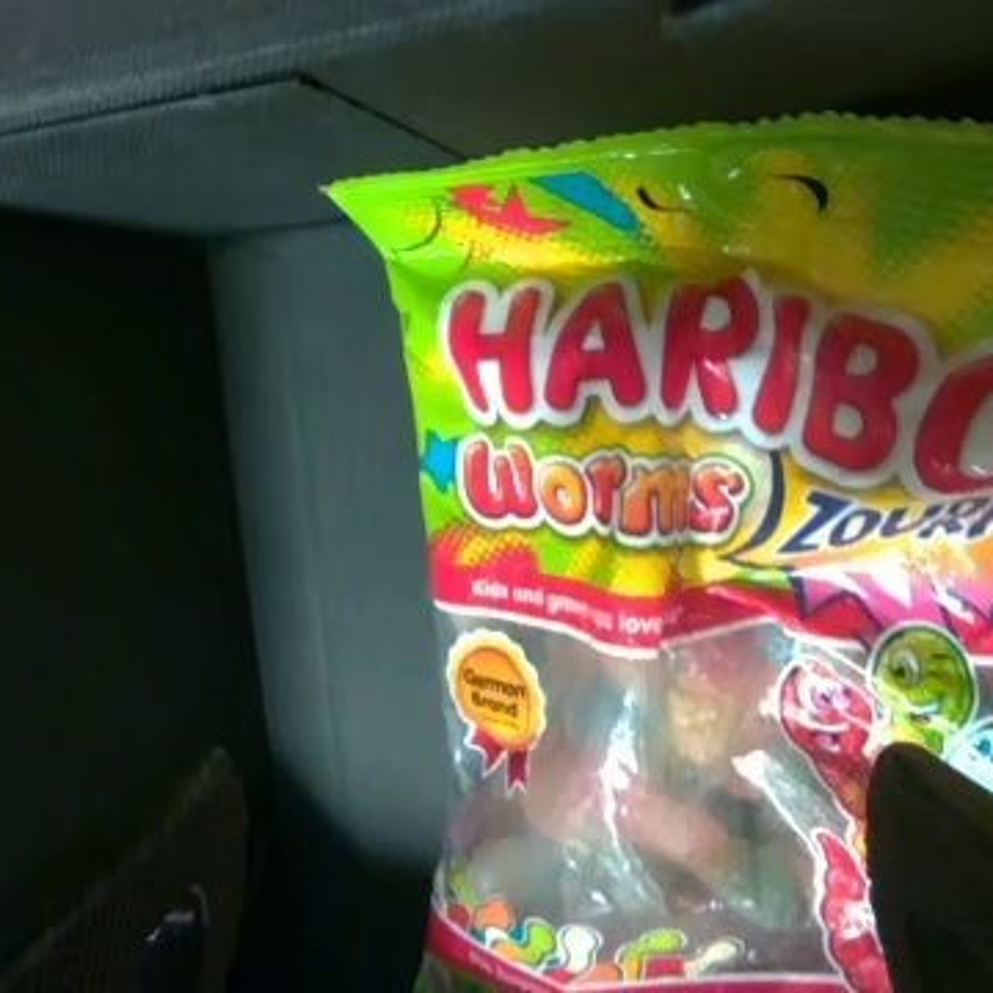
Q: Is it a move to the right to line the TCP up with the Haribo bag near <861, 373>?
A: Yes
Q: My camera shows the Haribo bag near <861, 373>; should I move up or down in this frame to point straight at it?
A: Up
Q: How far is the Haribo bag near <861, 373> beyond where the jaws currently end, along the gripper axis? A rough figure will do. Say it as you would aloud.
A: Six centimetres
